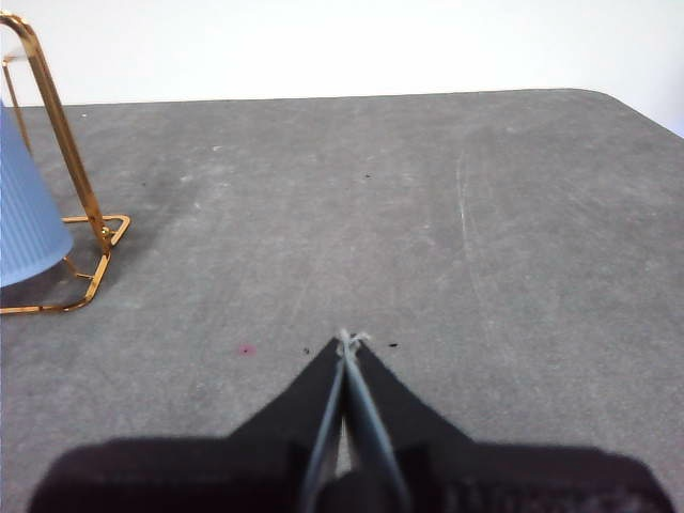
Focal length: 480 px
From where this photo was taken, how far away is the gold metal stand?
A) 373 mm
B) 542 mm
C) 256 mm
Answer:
A) 373 mm
